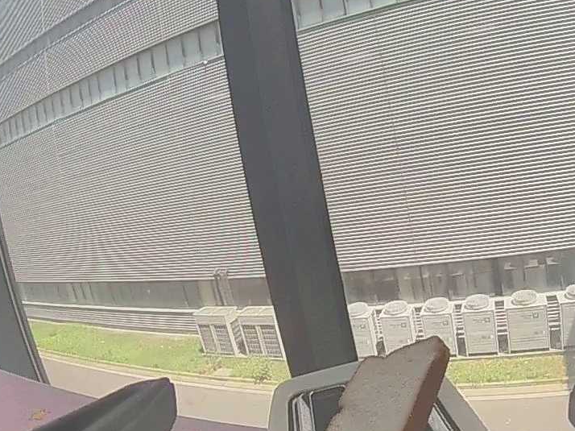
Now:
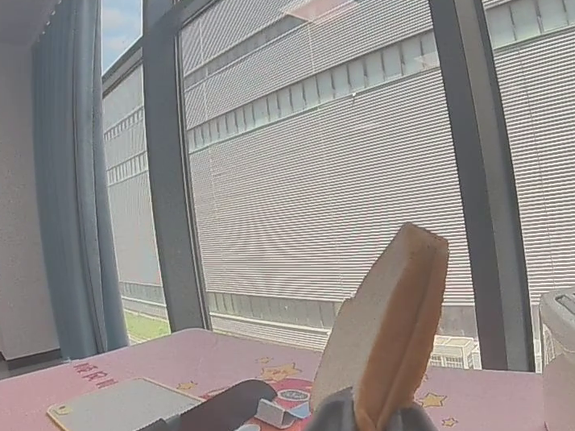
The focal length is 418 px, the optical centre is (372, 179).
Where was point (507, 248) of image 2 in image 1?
[312, 258]
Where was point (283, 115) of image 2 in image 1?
[75, 103]
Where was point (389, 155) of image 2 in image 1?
[183, 149]
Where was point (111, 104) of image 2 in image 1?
out of view
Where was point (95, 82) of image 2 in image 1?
out of view
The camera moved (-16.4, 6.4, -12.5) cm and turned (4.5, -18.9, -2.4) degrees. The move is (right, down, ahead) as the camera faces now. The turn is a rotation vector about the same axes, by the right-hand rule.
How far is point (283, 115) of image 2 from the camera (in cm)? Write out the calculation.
Match in image 1: (75, 103)
Lens distortion: too large to triangulate
Estimated depth ≈ 143.0 cm
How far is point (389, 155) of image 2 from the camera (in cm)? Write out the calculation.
Match in image 1: (183, 149)
Lens distortion: too large to triangulate
Estimated depth ≈ 116.5 cm
